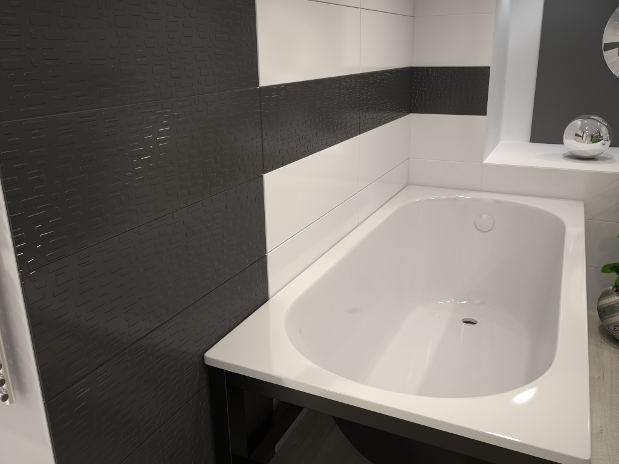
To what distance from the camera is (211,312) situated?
158 cm

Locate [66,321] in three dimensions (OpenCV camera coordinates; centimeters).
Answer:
(-50, 22, 111)

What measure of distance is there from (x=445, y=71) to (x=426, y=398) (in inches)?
89.8

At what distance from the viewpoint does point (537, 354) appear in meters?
2.37

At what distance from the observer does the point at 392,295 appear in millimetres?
2880

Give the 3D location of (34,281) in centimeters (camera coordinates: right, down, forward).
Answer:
(-53, 13, 102)

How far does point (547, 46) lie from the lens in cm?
360

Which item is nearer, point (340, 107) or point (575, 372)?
point (575, 372)

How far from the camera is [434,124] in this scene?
3257 millimetres

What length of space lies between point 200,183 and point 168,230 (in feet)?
0.56

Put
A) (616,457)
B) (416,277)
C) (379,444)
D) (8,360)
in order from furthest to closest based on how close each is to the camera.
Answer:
(416,277) > (616,457) > (379,444) > (8,360)

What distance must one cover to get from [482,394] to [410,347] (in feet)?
1.54

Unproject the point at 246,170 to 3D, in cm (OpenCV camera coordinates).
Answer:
(-20, -14, 167)

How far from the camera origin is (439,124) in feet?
10.6

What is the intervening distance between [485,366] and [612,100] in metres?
2.10

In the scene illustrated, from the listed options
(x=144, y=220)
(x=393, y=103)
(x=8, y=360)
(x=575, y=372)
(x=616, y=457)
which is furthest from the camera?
(x=393, y=103)

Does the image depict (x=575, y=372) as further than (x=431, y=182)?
No

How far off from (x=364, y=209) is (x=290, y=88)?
1.01m

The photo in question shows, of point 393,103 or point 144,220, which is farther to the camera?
point 393,103

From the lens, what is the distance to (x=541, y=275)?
2.85 metres

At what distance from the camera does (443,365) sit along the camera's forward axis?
8.50 ft

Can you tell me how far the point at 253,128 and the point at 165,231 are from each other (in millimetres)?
485

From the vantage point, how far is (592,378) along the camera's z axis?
254 cm
